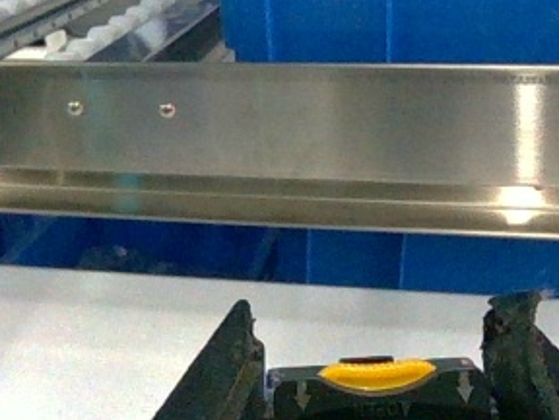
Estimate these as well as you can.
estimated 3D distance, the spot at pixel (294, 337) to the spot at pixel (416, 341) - 0.075 m
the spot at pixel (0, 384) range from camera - 0.487 m
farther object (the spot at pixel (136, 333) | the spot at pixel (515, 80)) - the spot at pixel (136, 333)
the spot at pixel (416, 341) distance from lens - 0.480 m
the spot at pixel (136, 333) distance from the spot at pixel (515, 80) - 0.283 m
